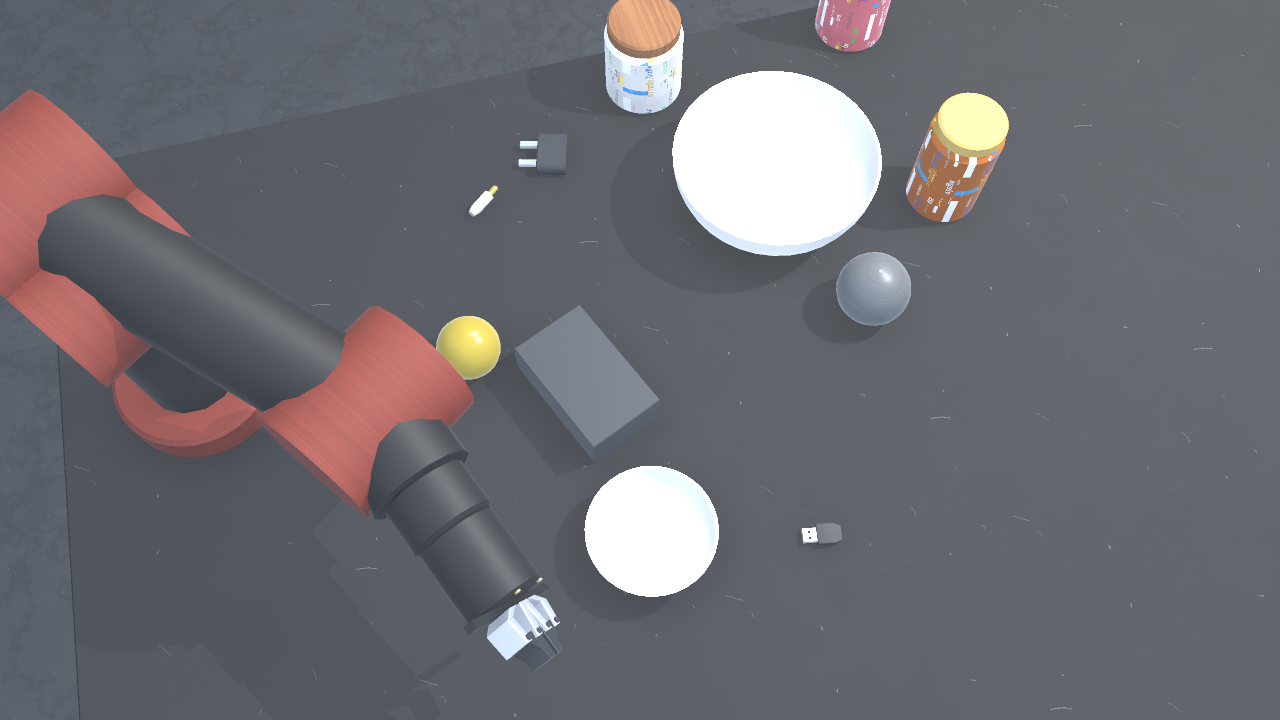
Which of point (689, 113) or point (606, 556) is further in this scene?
point (689, 113)

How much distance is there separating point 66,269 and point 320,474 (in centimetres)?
22.1

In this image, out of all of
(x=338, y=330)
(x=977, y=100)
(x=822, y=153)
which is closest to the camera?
(x=338, y=330)

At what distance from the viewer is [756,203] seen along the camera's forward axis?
41.84 inches

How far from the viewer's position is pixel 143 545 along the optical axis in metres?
0.926

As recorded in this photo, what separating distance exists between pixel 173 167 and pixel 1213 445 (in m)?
1.013

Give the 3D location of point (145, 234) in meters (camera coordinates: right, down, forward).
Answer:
(-0.344, -0.087, 0.760)

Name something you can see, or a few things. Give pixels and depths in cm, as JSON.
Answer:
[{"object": "jar", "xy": [957, 156], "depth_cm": 96.4}]

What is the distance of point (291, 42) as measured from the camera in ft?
6.772

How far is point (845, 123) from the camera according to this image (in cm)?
104.5

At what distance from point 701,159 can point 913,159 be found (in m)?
0.215

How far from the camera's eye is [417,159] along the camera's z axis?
42.83 inches

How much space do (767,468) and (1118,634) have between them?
0.316 meters

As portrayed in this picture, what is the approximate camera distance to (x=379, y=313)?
0.795m

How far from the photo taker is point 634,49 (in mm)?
1023

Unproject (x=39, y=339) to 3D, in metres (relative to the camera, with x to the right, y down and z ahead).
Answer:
(-0.994, -0.034, 1.807)

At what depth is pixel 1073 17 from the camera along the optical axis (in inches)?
45.83

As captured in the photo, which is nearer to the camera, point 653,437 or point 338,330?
point 338,330
